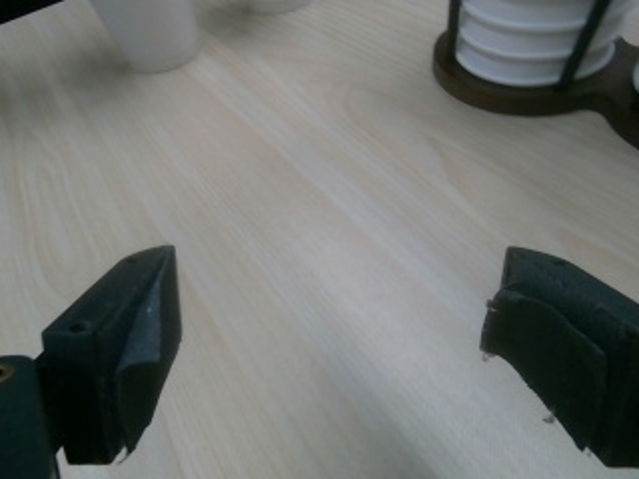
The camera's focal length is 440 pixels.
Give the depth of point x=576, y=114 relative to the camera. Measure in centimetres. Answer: Looks like 24.4 centimetres.
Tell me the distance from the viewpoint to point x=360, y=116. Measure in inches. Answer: Depth: 10.4 inches.
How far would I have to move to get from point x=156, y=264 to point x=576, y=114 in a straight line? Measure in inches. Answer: roughly 9.7 inches
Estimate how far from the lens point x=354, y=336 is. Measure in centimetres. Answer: The camera is 17.6 centimetres from point x=354, y=336.
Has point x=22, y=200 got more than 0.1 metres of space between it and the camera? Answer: Yep.
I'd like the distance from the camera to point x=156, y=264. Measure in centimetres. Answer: I'd estimate 8.5 centimetres.
